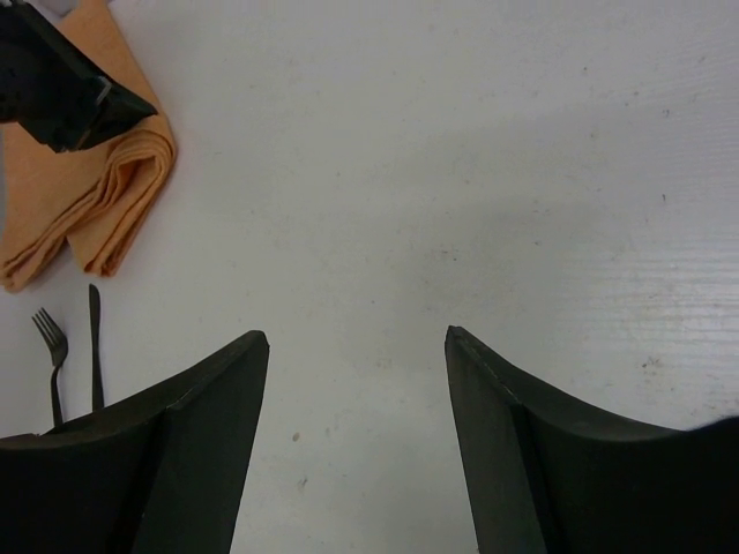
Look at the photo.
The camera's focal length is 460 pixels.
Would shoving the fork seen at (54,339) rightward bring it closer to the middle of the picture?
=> Yes
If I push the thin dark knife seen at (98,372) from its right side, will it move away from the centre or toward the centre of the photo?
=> Away from the centre
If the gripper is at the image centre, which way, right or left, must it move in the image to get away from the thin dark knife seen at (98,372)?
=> Right
